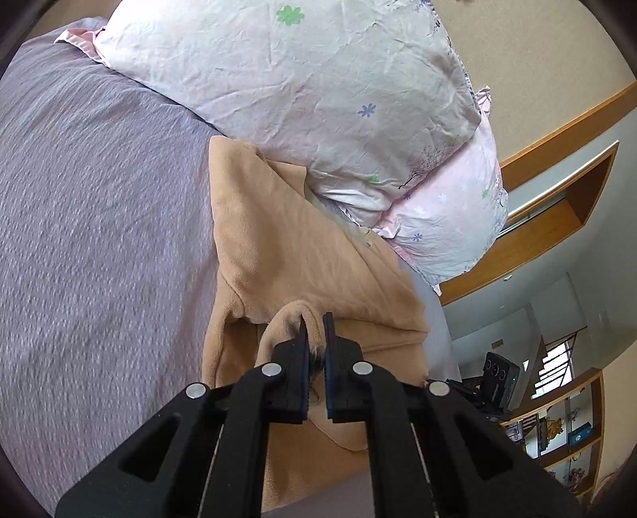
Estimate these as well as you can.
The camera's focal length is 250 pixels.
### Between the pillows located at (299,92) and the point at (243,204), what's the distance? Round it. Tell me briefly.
roughly 13cm

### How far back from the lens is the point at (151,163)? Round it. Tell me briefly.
15cm or so.

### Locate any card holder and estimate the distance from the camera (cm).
No card holder in view, so I can't say.

